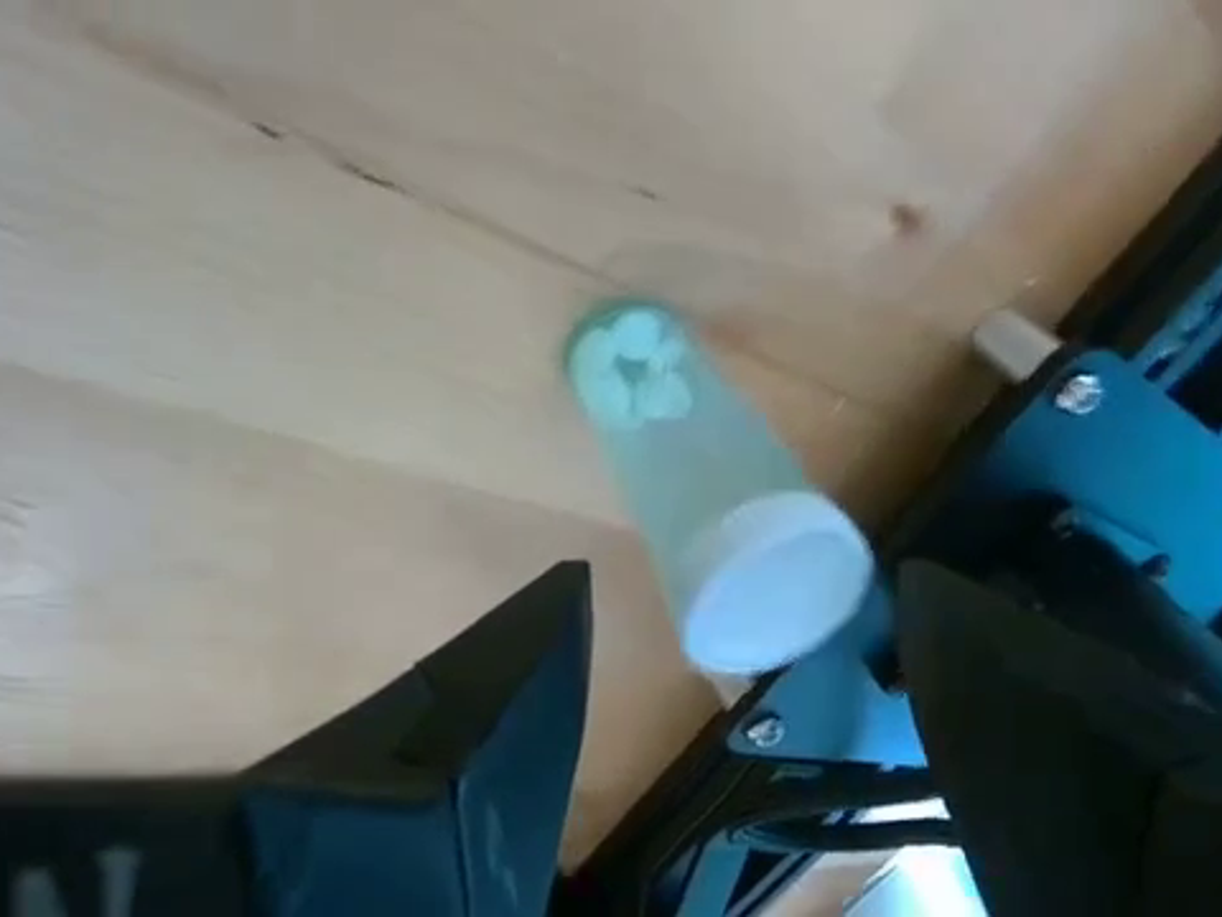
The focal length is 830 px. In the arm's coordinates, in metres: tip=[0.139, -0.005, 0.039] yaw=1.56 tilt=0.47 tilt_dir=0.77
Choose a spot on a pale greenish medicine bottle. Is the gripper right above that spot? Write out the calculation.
Pale greenish medicine bottle: pixel (762, 556)
Going straight down, the gripper lands at: (760, 596)
Gap right in the image ≈ -0.001 m
Gap up in the image ≈ 0.010 m
Image right, in the arm's axes = (cos(yaw), sin(yaw)) = (cos(1.56), sin(1.56)) = (0.011, 1.000)
Image up, in the arm's axes = (-sin(yaw), cos(yaw)) = (-1.000, 0.011)
Move = gap right × image right + gap up × image up = -0.001 × (0.011, 1.000) + 0.010 × (-1.000, 0.011) = (-0.010, -0.001) m
Goal = tip + move = (0.139, -0.005) + (-0.010, -0.001) = (0.129, -0.006) m
Length of the move = √((-0.010)² + (-0.001)²) = 0.010 m
Lined up (within 0.02 m)? 0.010 < 0.02, so yes
